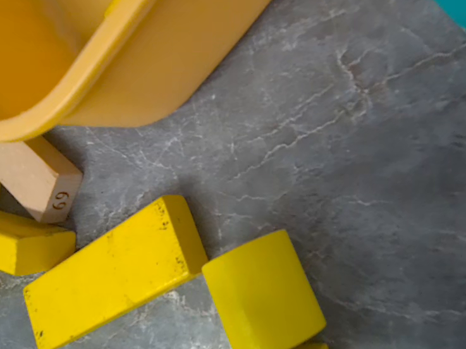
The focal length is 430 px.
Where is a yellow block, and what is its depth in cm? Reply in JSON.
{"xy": [146, 258], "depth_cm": 15.9}
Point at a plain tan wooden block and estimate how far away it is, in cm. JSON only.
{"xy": [36, 174], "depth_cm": 19.1}
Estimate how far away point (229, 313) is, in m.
0.13
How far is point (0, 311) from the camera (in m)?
0.23
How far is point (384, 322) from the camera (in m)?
0.13
